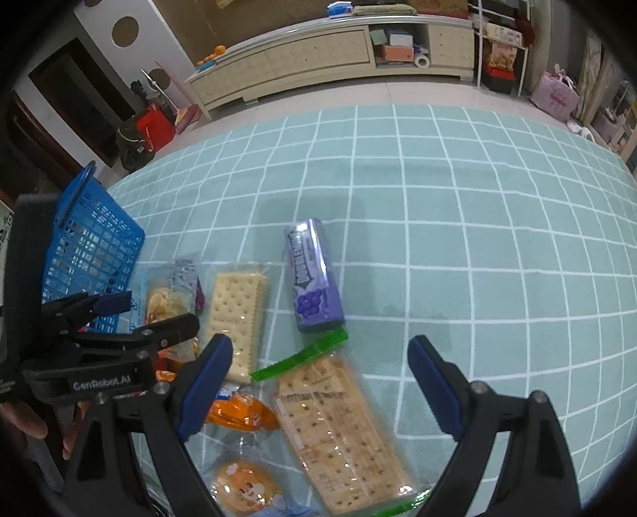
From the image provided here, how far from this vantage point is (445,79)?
92.2 centimetres

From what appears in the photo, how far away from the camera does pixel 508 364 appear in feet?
0.37

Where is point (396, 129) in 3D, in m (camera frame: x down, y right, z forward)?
(-0.149, 0.082, 0.221)

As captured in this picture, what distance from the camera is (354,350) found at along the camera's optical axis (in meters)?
0.15

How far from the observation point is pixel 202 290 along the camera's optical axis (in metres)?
0.20

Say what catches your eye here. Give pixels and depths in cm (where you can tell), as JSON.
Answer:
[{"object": "pink bag", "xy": [555, 98]}, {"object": "long cream cabinet", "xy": [319, 52]}, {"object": "red bag", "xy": [155, 127], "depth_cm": 127.2}, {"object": "round cake pack", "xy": [247, 485]}, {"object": "purple roll", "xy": [313, 278], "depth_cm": 15.5}, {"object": "long green-edged cracker pack", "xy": [339, 430], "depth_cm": 11.9}]

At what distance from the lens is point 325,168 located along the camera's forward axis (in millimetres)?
220

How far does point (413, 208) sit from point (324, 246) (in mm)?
78

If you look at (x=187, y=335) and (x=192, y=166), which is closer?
(x=187, y=335)

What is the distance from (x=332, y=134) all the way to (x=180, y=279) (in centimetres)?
21.2

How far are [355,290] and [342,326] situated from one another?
26mm

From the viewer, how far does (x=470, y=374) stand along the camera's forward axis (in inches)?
4.74

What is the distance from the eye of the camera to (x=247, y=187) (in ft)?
0.78

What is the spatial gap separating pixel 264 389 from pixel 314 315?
0.217 feet

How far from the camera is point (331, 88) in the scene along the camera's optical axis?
3.538 feet

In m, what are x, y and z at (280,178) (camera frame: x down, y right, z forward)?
(-0.091, -0.039, 0.229)

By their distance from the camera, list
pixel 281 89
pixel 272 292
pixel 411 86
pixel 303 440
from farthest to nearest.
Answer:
pixel 281 89 → pixel 411 86 → pixel 272 292 → pixel 303 440

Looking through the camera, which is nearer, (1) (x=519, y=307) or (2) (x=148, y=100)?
(1) (x=519, y=307)
